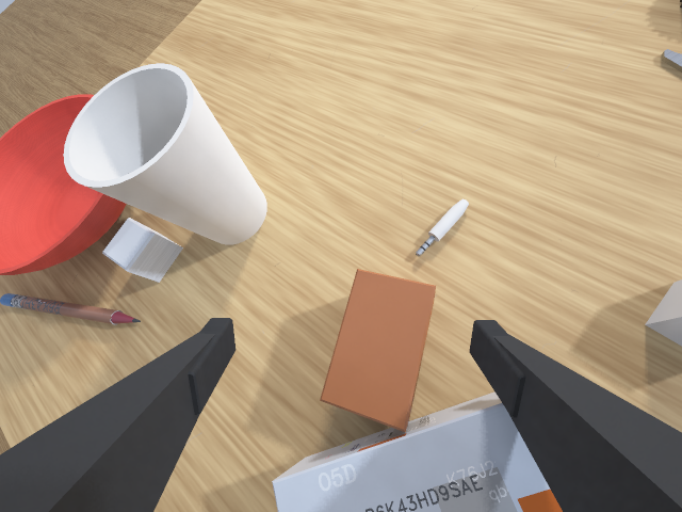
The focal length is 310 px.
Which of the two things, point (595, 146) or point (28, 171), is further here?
point (28, 171)

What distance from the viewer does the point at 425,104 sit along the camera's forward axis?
0.212m

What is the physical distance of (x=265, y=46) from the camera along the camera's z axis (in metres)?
0.276

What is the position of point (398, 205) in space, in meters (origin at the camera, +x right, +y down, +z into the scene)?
(0.035, -0.031, 0.192)

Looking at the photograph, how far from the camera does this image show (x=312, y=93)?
0.794ft

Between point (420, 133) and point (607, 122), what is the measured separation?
4.07 inches

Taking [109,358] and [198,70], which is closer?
[109,358]

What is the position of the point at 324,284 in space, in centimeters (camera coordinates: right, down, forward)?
(-1.0, 1.7, 18.6)

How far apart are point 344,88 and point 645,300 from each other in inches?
8.71

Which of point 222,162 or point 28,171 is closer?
point 222,162

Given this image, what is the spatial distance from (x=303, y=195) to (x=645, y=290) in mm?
189

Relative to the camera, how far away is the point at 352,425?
6.16 inches

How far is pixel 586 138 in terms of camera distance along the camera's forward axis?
177 mm

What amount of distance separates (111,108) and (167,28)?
254.3 centimetres

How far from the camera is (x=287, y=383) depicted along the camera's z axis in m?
0.171

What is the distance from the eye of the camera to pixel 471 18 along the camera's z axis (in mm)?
228

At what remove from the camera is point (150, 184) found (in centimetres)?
13.2
